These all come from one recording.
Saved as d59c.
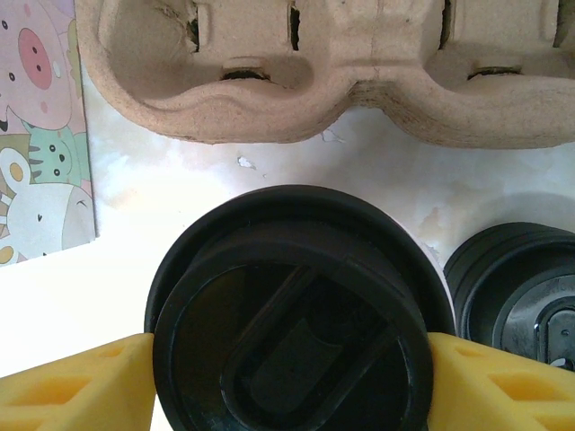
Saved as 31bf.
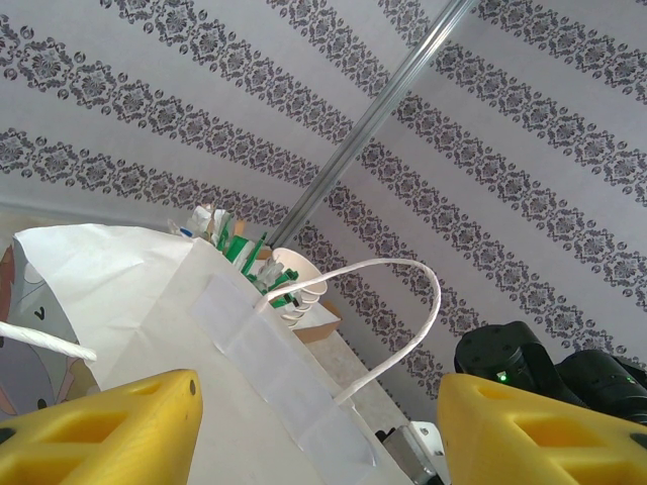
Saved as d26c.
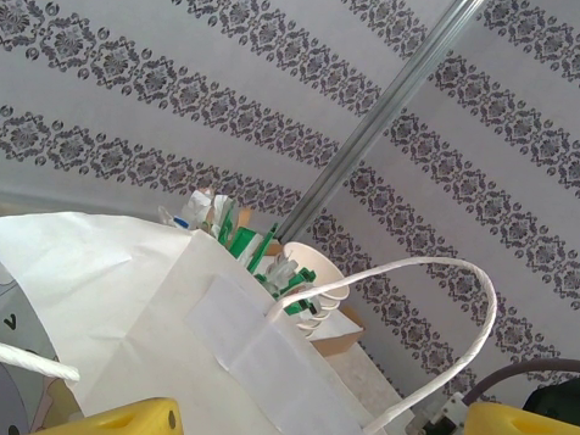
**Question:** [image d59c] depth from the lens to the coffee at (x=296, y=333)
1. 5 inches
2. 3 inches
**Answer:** 2.

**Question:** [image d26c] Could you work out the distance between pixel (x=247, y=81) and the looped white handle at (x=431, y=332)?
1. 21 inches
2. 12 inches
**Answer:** 1.

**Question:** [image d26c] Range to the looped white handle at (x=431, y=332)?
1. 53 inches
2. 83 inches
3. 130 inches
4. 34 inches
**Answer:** 4.

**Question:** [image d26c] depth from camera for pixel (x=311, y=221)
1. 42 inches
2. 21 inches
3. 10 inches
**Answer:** 1.

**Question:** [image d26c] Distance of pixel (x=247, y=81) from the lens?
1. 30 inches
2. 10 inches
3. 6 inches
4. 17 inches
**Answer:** 1.

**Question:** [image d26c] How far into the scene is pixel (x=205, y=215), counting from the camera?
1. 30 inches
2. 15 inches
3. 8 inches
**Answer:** 2.

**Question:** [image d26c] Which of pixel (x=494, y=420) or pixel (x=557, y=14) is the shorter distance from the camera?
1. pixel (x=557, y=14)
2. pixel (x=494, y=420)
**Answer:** 2.

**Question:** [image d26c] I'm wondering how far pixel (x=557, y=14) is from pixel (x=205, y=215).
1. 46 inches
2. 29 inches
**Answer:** 2.

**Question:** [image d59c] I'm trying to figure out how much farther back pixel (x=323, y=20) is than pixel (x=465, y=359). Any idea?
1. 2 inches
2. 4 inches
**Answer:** 1.

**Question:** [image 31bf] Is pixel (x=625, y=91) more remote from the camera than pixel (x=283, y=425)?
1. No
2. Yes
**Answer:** 2.

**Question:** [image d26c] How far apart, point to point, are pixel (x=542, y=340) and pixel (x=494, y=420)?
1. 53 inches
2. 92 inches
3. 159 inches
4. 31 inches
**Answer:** 4.

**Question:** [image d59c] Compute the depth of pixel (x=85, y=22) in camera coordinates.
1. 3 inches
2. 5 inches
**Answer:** 2.

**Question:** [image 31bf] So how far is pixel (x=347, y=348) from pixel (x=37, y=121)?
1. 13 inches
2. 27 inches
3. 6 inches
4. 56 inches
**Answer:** 2.

